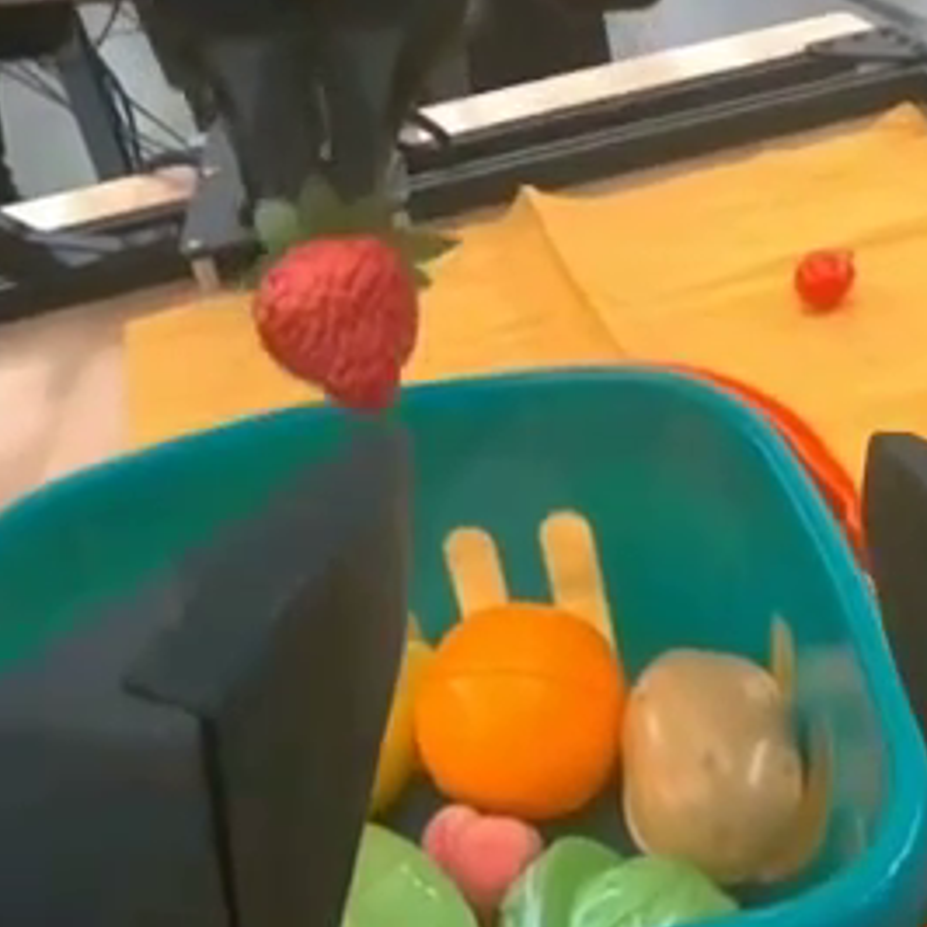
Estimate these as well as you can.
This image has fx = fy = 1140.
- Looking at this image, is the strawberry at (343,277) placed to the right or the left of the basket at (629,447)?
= left
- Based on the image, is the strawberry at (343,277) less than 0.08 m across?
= Yes
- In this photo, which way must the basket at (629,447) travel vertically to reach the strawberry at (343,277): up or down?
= up
